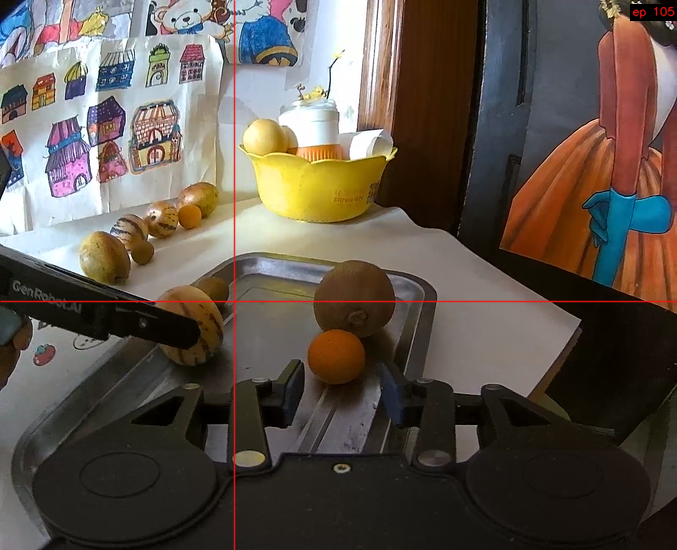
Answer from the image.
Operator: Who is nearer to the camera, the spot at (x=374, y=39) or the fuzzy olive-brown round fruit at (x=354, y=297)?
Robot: the fuzzy olive-brown round fruit at (x=354, y=297)
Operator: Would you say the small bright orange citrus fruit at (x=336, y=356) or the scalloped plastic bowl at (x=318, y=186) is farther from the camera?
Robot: the scalloped plastic bowl
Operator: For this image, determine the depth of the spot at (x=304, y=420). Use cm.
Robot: 16.1 centimetres
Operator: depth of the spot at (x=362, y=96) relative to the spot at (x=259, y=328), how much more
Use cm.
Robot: 21.1 centimetres
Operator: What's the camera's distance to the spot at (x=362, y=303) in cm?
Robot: 19.1 centimetres
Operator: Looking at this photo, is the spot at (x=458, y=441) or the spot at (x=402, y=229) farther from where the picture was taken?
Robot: the spot at (x=402, y=229)
